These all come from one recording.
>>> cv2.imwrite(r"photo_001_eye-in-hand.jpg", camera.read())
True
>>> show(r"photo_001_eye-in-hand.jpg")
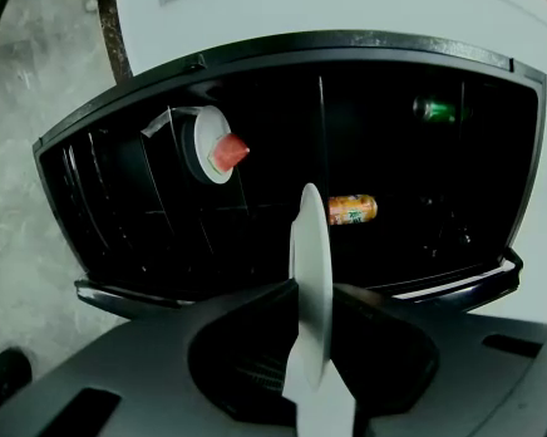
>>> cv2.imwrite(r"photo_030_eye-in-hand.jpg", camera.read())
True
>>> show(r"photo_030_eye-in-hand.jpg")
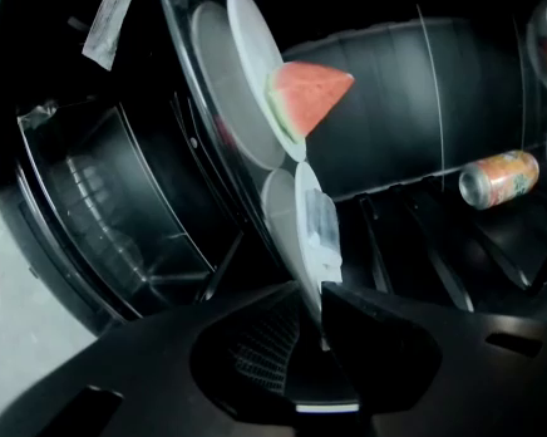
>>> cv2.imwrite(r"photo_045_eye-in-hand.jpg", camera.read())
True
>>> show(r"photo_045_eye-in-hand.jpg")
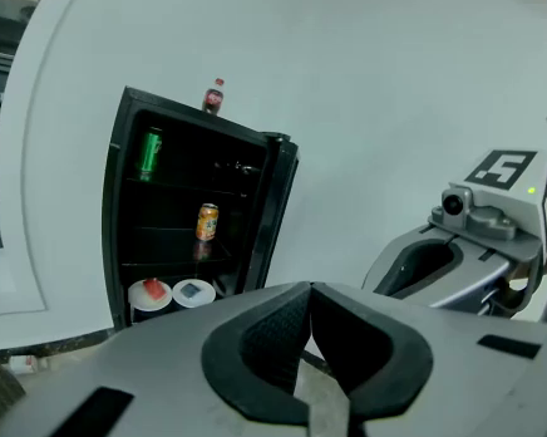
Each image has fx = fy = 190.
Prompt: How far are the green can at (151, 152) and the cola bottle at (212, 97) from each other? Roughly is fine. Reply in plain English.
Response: It comes to 268 mm.

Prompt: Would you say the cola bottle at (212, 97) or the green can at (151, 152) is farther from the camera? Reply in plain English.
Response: I think the cola bottle.

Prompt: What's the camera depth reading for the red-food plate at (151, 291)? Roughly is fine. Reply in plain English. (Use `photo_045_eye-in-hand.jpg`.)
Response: It's about 574 mm away.

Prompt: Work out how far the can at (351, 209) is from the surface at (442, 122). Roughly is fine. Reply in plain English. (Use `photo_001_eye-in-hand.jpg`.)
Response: Best guess: 253 mm.

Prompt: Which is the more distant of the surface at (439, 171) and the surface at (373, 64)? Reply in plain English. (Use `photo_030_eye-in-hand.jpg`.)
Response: The surface at (439, 171) is the farther one.

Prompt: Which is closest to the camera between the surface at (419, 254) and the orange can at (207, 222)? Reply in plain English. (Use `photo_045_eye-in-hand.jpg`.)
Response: The closer one is the surface at (419, 254).

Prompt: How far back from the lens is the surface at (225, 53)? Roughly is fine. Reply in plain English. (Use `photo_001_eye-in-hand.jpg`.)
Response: That's 148 mm.

